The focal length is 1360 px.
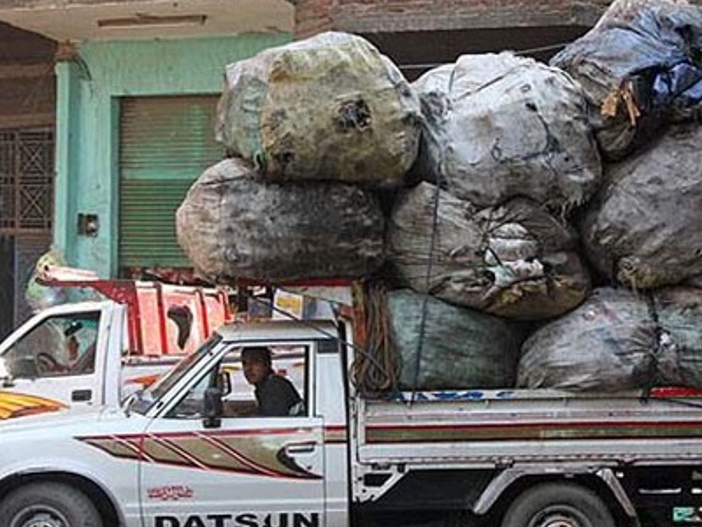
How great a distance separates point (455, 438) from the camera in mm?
7806

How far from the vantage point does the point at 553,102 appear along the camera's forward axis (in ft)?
25.4

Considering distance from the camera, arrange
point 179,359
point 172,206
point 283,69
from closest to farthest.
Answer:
point 283,69 → point 179,359 → point 172,206

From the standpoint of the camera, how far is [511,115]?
7.71 m

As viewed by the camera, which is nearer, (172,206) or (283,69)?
(283,69)

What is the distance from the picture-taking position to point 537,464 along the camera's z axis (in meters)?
7.83

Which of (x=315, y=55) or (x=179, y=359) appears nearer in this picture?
(x=315, y=55)

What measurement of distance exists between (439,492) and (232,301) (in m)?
1.77

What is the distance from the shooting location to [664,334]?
25.1ft

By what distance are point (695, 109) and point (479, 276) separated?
5.14ft

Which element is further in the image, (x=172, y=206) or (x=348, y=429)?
(x=172, y=206)

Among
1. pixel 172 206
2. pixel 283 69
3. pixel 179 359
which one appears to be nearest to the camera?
pixel 283 69

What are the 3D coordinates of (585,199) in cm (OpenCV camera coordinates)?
(134, -37, 781)

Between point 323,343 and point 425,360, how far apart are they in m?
0.68

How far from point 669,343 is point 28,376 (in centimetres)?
573

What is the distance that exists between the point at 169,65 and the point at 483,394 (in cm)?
780

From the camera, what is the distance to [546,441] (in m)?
7.79

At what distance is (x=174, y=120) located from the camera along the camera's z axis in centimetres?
1470

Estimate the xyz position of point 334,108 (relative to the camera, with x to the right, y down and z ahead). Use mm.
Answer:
(-91, -851, 7480)

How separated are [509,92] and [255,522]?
288 centimetres

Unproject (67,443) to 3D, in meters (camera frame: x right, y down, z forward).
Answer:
(-1.65, 1.05, 7.94)

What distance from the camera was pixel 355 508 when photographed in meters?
7.94

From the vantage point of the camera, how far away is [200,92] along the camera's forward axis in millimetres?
14440
